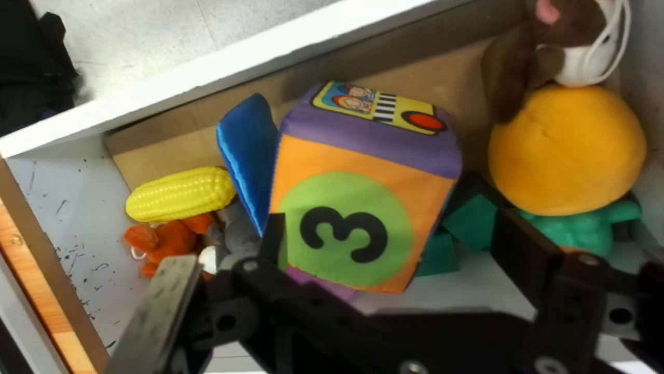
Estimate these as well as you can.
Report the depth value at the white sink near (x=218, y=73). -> About 17.7 centimeters.
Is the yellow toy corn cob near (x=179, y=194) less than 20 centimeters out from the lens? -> No.
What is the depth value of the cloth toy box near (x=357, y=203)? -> About 17.0 centimeters.
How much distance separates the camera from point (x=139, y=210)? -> About 27.5 centimeters.
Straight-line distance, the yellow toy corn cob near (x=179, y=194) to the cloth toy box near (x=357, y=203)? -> About 14.5 centimeters.
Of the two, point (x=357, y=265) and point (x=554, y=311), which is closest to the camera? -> Point (x=554, y=311).
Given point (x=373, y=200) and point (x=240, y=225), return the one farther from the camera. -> Point (x=240, y=225).
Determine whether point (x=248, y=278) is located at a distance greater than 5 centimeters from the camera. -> Yes.
